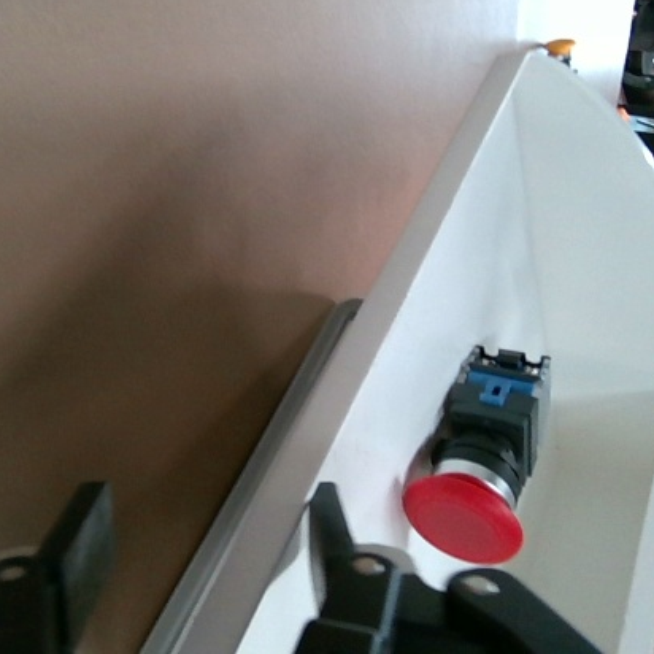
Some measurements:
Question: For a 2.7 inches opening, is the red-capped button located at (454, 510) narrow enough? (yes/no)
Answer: yes

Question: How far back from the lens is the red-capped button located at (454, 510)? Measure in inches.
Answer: The red-capped button located at (454, 510) sits about 8.1 inches away.

